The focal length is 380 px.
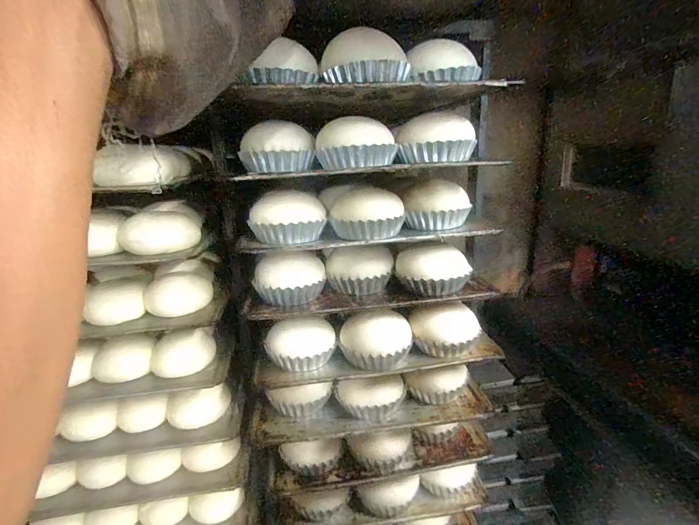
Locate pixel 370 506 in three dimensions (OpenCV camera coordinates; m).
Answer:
(0.030, 0.358, 0.551)

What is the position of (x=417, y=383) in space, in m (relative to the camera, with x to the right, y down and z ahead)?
(0.098, 0.176, 0.543)

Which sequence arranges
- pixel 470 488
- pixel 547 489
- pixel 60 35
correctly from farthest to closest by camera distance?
pixel 547 489, pixel 470 488, pixel 60 35

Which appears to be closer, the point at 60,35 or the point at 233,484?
the point at 60,35

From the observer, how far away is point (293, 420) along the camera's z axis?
52.4cm

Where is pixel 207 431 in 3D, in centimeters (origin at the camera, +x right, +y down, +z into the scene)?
(-19.6, 23.3, 51.8)

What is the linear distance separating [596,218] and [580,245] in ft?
0.644

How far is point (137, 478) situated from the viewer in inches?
21.07

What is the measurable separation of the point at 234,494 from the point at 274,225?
43.0 cm

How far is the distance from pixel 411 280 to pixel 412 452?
26.2 centimetres

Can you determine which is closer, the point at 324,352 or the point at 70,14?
the point at 70,14

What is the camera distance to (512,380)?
1204mm

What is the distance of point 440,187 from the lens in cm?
49.2

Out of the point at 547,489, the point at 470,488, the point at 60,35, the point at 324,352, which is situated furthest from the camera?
the point at 547,489

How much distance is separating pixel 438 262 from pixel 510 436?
1.122 metres

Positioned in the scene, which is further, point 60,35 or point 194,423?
point 194,423

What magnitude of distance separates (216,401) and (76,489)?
22.5cm

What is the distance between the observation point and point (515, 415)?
51.31 inches

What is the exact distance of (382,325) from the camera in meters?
0.511

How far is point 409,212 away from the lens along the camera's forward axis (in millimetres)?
509

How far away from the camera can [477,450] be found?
21.98 inches

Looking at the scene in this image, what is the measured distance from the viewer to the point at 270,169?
0.444 metres
